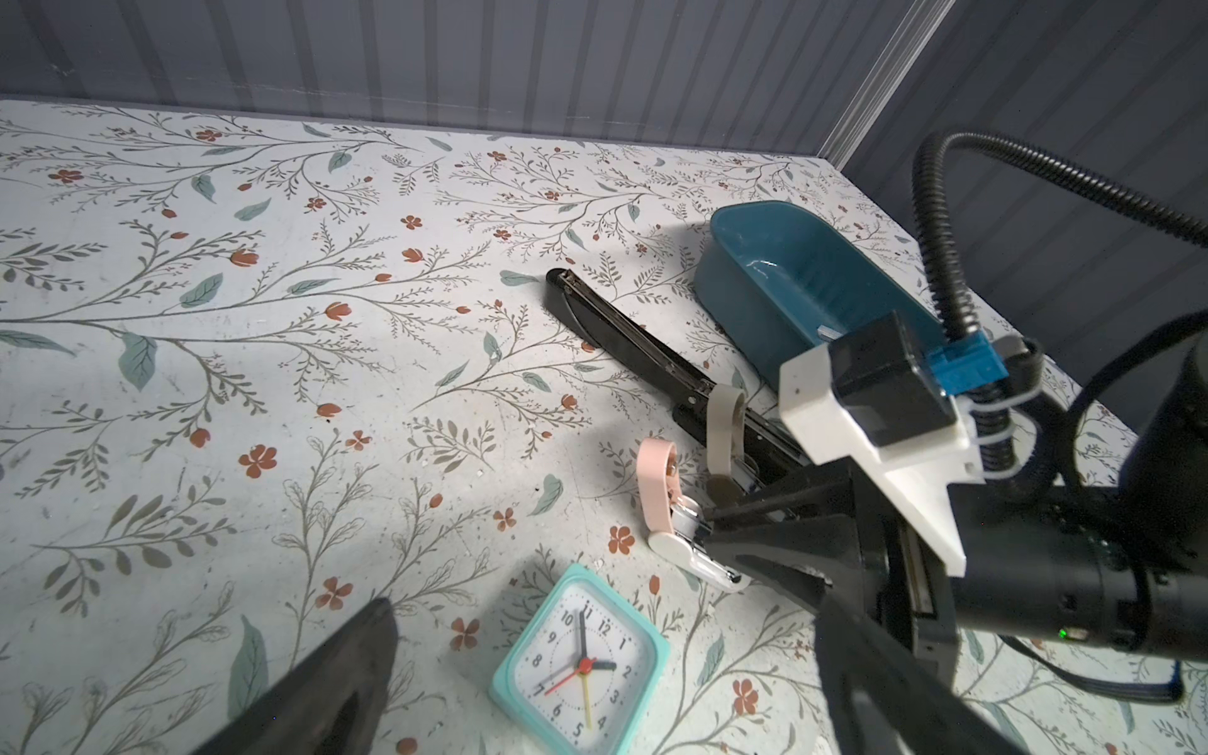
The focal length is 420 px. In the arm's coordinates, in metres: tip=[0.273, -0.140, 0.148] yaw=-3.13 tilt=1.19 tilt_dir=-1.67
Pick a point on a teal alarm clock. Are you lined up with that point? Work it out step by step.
Teal alarm clock: pixel (583, 659)
Spot straight below the gripper: (532, 692)
Offset right in the image ~ 0.021 m
Offset up in the image ~ 0.011 m
Image right, in the arm's axes = (cos(yaw), sin(yaw)) = (cos(-3.13), sin(-3.13)) = (-1.000, -0.012)
Image up, in the arm's axes = (-sin(yaw), cos(yaw)) = (0.012, -1.000)
Move = offset right * image right + offset up * image up = 0.021 * (-1.000, -0.012) + 0.011 * (0.012, -1.000) = (-0.021, -0.011) m
Goal = tip + move = (0.273, -0.140) + (-0.021, -0.011) = (0.252, -0.151) m
Length of the move = sqrt((-0.021)**2 + (-0.011)**2) = 0.024 m
Lined up (within 0.02 m)? 0.024 >= 0.02, so no
